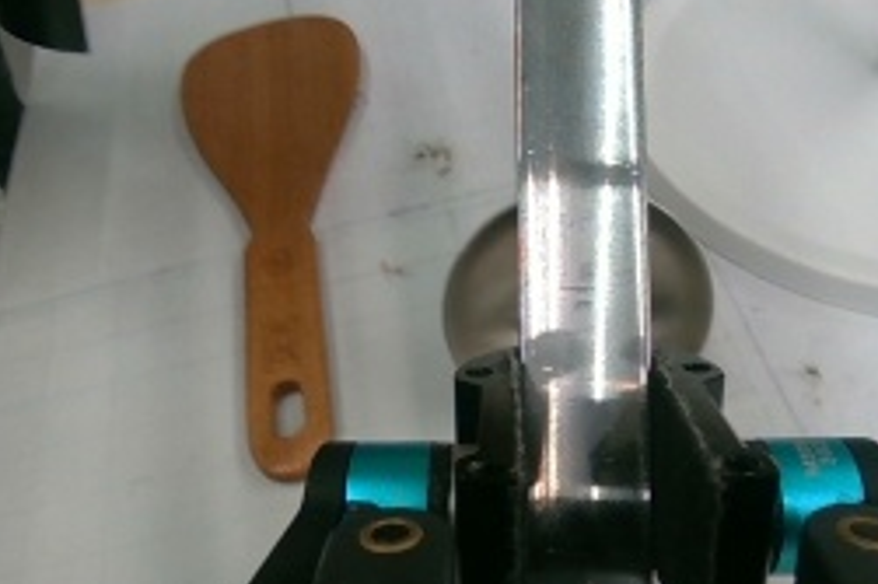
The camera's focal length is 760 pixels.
1. To blur out the wooden spoon near (271, 78) for privacy, which half of the image should I blur, left or right?
Left.
2. Treating the picture as a map oriented with south at the top, which is further south: the handle near (285, 340) or the wooden spoon near (271, 78)?
The wooden spoon.
3. When the wooden spoon near (271, 78) is dragged toward the photo's centre, which side of it leads, right or left?
Right.
